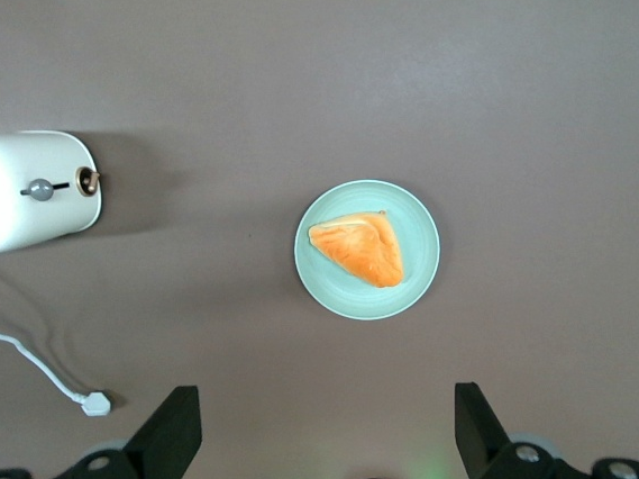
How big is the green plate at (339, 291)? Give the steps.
True size ≈ 20.0 cm
Edge pixels: (294, 250), (439, 250)
Apparent size = 439 - 294 = 145 px
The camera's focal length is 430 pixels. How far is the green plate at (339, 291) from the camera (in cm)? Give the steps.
Distance from the camera = focal length * true size / apparent size = 430 * 20.0 / 145 = 59.3 cm
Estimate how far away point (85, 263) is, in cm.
62.4
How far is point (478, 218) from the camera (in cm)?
60.9
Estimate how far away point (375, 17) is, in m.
0.554
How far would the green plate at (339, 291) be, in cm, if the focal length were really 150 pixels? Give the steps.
Distance from the camera = focal length * true size / apparent size = 150 * 20.0 / 145 = 20.7 cm
